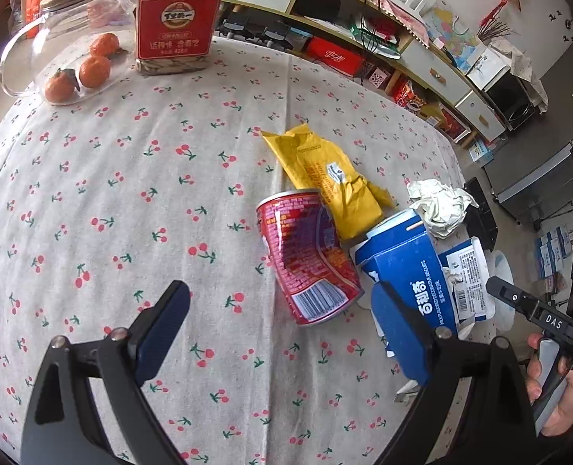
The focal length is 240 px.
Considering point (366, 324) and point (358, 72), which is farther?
point (358, 72)

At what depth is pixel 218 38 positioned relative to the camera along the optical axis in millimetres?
251

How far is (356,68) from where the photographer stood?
37.67 inches

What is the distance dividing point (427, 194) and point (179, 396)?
1.060 ft

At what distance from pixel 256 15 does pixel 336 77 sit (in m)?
0.816

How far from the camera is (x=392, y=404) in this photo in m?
0.167

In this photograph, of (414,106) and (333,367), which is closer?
(333,367)

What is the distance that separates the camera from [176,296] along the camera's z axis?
0.096 meters

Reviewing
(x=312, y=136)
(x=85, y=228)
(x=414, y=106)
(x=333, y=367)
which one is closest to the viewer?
(x=85, y=228)

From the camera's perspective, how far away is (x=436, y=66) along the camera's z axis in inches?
31.22

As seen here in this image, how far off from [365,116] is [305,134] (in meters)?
0.145

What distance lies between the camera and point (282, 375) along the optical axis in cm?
14.7

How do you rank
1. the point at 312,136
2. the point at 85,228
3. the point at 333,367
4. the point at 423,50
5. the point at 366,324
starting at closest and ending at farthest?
1. the point at 85,228
2. the point at 333,367
3. the point at 366,324
4. the point at 312,136
5. the point at 423,50

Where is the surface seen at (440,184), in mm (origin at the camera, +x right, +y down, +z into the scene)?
(197, -58, 257)

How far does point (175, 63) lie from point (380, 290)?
0.281 metres

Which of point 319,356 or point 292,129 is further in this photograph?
point 292,129

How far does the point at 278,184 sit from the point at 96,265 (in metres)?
0.155

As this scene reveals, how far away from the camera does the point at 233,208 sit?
0.580 ft

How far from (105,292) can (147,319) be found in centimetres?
8.1

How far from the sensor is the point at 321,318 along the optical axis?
0.442 feet

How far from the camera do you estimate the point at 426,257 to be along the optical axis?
6.08 inches

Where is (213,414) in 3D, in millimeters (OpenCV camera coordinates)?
(-47, 121, 119)

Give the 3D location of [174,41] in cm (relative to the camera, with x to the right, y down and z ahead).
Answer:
(-11.4, -19.3, 16.6)
